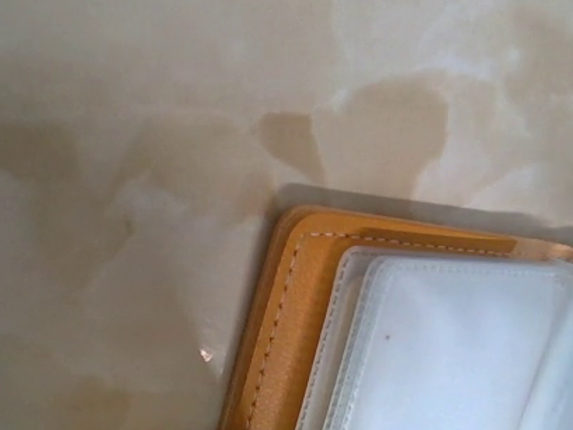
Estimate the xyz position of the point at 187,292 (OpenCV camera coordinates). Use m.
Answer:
(-0.014, 0.011, 0.079)

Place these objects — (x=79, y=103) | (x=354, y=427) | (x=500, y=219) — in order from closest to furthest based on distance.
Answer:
(x=79, y=103)
(x=354, y=427)
(x=500, y=219)

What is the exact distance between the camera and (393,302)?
0.305ft

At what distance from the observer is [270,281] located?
8.5cm

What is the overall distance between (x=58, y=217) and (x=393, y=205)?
0.058m

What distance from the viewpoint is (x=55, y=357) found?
6.9cm

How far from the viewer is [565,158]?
0.426ft

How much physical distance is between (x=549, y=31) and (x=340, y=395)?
0.262ft

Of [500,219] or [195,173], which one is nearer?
[195,173]

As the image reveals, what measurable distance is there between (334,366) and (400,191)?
33mm

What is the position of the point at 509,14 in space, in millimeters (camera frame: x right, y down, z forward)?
(39, -35, 105)

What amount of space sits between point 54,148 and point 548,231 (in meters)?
0.113

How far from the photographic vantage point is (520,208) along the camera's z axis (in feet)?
0.410

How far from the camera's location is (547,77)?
11.8 centimetres

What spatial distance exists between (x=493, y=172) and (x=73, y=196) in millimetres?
83

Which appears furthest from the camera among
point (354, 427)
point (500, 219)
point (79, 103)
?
point (500, 219)

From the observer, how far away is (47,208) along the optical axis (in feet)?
0.211

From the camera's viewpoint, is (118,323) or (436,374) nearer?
(118,323)

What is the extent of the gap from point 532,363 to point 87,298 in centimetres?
10.1

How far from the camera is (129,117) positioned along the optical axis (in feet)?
0.223

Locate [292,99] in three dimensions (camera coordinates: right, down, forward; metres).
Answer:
(0.001, -0.017, 0.082)

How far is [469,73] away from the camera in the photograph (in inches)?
4.07
